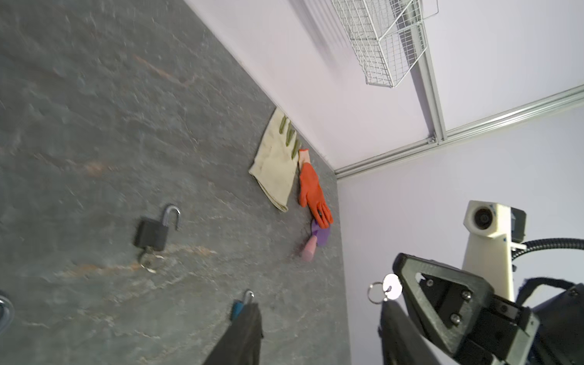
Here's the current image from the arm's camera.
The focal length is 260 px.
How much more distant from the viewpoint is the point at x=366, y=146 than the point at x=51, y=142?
63.0 cm.
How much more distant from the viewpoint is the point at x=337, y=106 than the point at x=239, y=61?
14.6 cm.
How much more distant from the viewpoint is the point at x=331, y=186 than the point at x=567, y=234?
32.2 cm.
